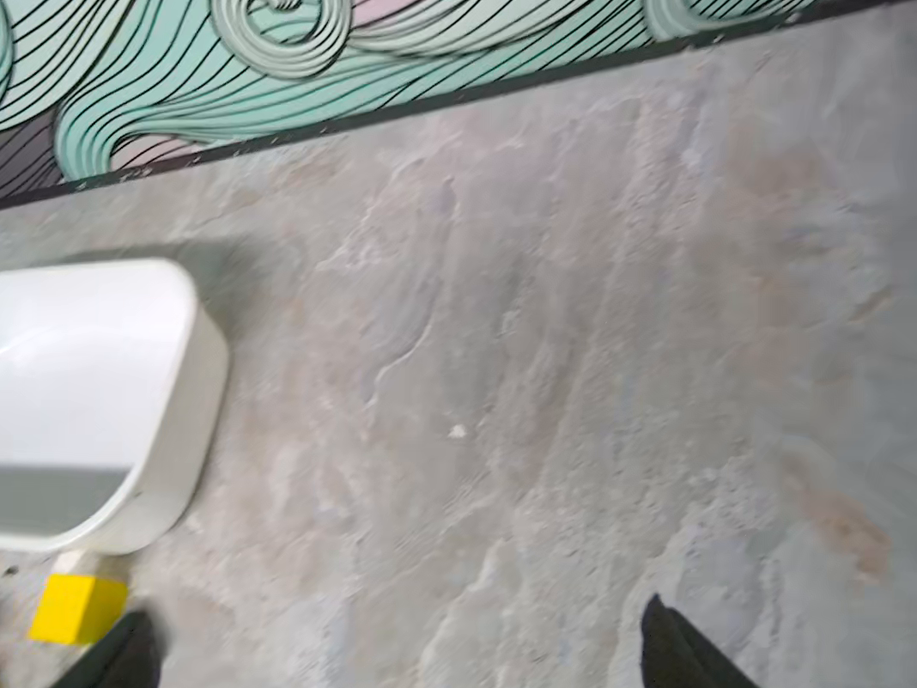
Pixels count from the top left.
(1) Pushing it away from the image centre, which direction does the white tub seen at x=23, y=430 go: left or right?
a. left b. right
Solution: a
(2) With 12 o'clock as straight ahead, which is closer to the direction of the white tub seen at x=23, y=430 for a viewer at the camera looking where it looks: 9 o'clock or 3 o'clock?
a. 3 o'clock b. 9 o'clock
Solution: b
